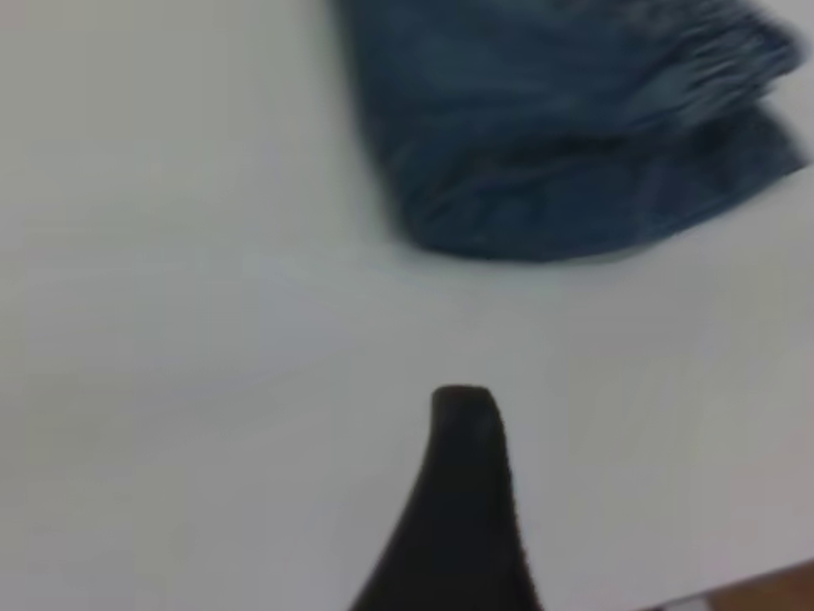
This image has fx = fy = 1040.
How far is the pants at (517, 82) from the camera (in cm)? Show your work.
Actual size ~ 24.6 cm
Endpoints: (353, 82), (772, 82)
Size in pixels = 772 - 353 = 419 px
Depth = focal length * actual size / size in pixels = 1040 * 24.6 / 419 = 61.1 cm
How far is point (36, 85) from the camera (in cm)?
57.3
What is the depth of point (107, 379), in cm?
49.0
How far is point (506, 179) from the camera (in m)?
0.571
